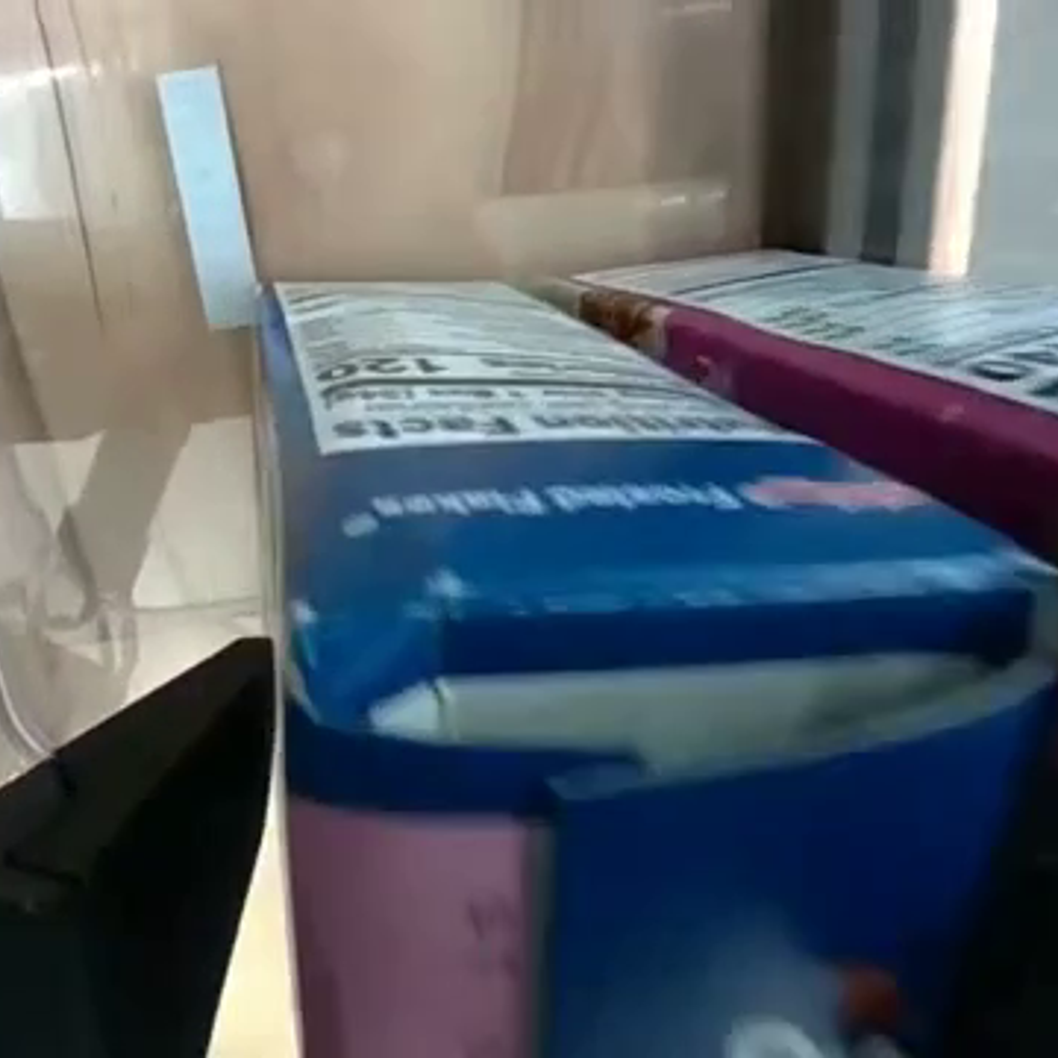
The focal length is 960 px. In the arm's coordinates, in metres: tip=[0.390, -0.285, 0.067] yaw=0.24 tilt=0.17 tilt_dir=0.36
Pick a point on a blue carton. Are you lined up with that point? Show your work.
Blue carton: pixel (630, 589)
Spot straight below the gripper: (407, 493)
Error right in the image: about -0.007 m (measured parallel to the ground, though from here the point appears right of the landing spot)
Error up in the image: about 0.034 m (measured parallel to the ground, though from here the point appears below the landing spot)
Image right, in the arm's axes = (cos(yaw), sin(yaw)) = (cos(0.24), sin(0.24)) = (0.971, 0.238)
Image up, in the arm's axes = (-sin(yaw), cos(yaw)) = (-0.238, 0.971)
Move = error right * image right + error up * image up = -0.007 * (0.971, 0.238) + 0.034 * (-0.238, 0.971) = (-0.015, 0.031) m
New position = tip + move = (0.390, -0.285) + (-0.015, 0.031) = (0.375, -0.254) m
Length of the move = sqrt((-0.015)^2 + 0.031^2) = 0.034 m
Lined up (within 0.02 m)? 0.034 >= 0.02, so no
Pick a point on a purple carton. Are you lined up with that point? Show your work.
Purple carton: pixel (1041, 383)
Spot straight below the gripper: (407, 493)
Error right in the image: about 0.038 m
Error up in the image: about 0.039 m
Image right, in the arm's axes = (cos(yaw), sin(yaw)) = (cos(0.24), sin(0.24)) = (0.971, 0.238)
Image up, in the arm's axes = (-sin(yaw), cos(yaw)) = (-0.238, 0.971)
Move = error right * image right + error up * image up = 0.038 * (0.971, 0.238) + 0.039 * (-0.238, 0.971) = (0.028, 0.047) m
New position = tip + move = (0.390, -0.285) + (0.028, 0.047) = (0.418, -0.238) m
Length of the move = sqrt(0.028^2 + 0.047^2) = 0.055 m
Lined up (within 0.02 m)? 0.055 >= 0.02, so no
